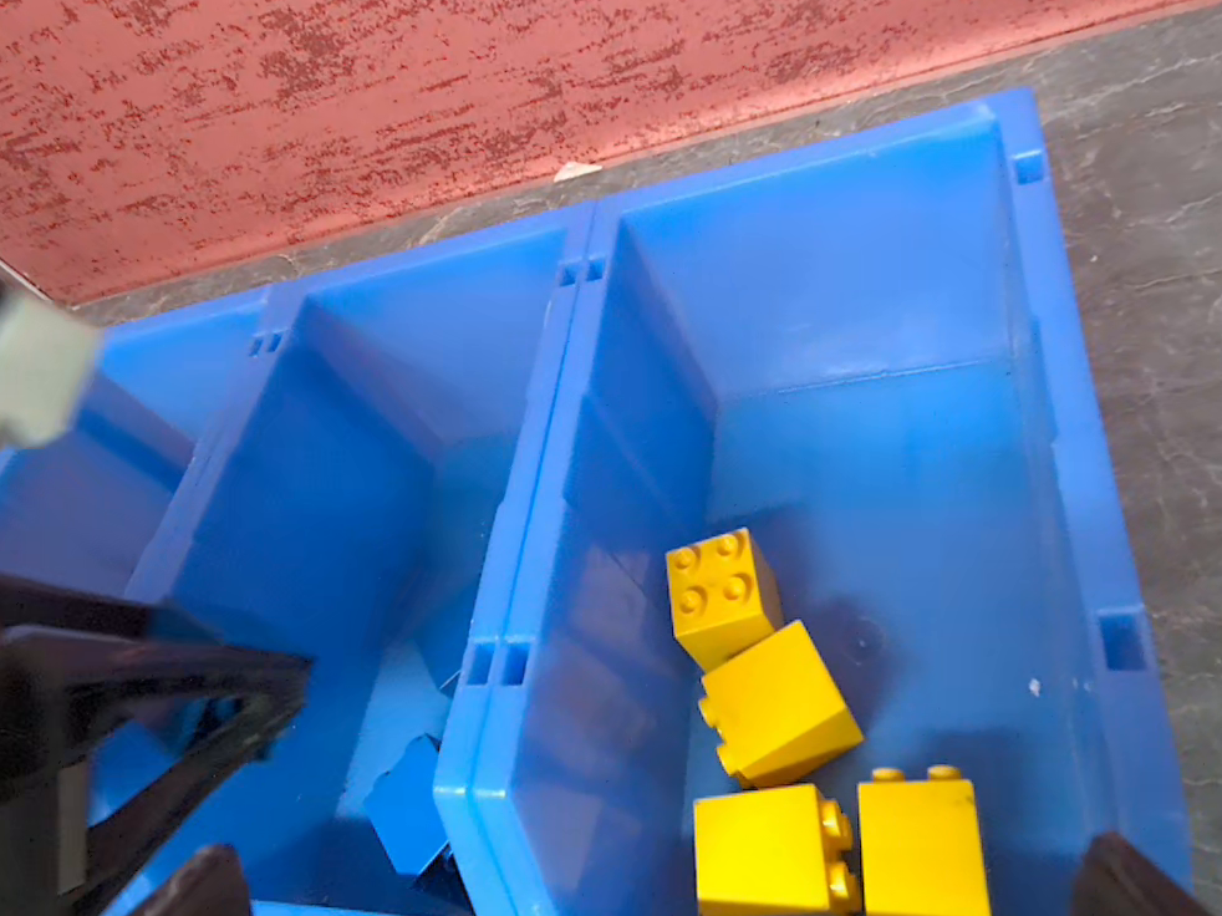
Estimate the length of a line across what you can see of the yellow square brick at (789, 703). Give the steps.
Physical size ≈ 3.9 cm
Endpoints: (722, 739), (833, 680)
Apparent size = √((833 - 722)² + (739 - 680)²) = 126 px
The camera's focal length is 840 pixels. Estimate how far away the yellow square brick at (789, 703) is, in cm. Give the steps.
Depth = focal length × physical size / apparent size = 840 × 3.9 / 126 = 26.0 cm
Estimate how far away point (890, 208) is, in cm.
29.3
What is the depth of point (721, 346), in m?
0.352
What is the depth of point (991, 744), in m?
0.267
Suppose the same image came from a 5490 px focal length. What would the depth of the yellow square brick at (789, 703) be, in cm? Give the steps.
Depth = focal length × physical size / apparent size = 5490 × 3.9 / 126 = 169.9 cm
